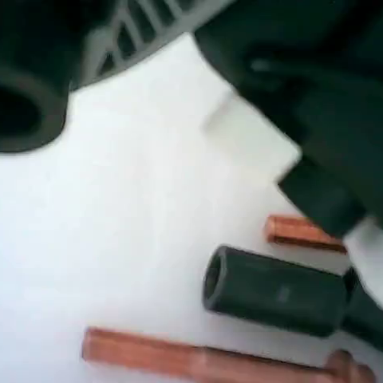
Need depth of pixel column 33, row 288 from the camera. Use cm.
25.2 cm
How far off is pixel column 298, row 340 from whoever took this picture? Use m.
0.261 m
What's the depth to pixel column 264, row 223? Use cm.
24.1 cm
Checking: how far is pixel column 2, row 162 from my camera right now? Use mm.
227 mm
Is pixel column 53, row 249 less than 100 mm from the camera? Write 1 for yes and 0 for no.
0
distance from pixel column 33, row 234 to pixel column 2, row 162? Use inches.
2.0 in
